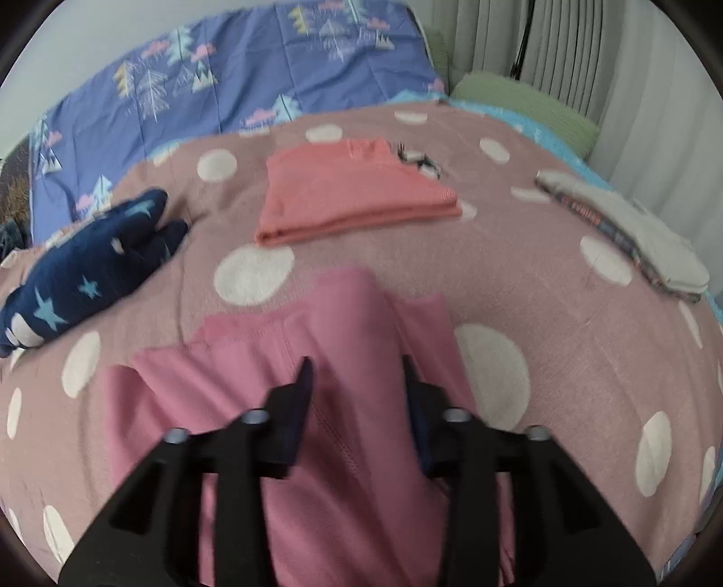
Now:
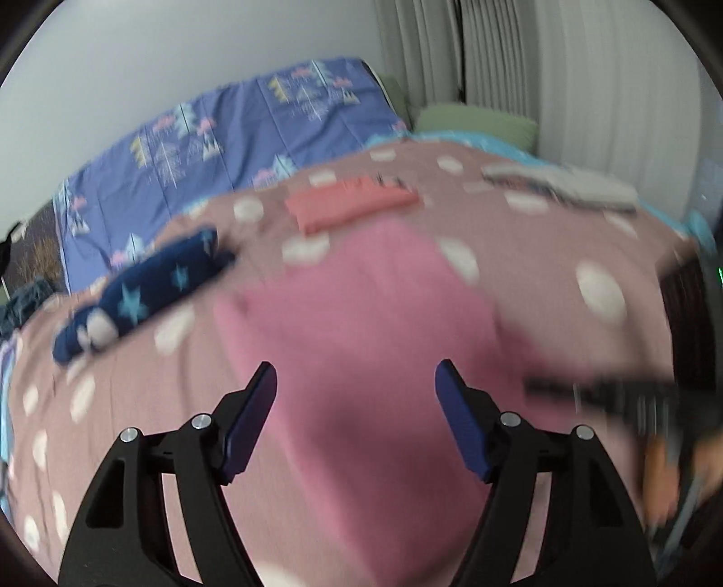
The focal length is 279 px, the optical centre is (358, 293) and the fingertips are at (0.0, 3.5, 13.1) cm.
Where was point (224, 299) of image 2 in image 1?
[121, 353]
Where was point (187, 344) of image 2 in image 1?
[89, 391]
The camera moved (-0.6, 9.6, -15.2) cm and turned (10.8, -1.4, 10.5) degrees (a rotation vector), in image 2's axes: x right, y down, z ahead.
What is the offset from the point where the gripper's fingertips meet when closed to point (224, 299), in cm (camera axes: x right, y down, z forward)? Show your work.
In image 1: (121, 353)
Lens distortion: too large to triangulate
Estimated depth ≈ 29.9 cm
Right of the camera ≈ -15.6 cm
Down from the camera ≈ 0.7 cm
Offset = (right, down, depth) - fingertips = (-15.6, 0.7, 29.9) - (0.0, 3.5, 13.1) = (-15.6, -2.8, 16.8) cm
Between the fingers? no
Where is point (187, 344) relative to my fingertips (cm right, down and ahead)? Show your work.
In image 1: (89, 391)
Lens distortion: too large to triangulate
Estimated depth ≈ 26.0 cm
Right of the camera ≈ -18.6 cm
Down from the camera ≈ 5.6 cm
Offset = (right, down, depth) - fingertips = (-18.6, 5.6, 26.0) - (0.0, 3.5, 13.1) = (-18.6, 2.1, 12.9) cm
Between the fingers? no
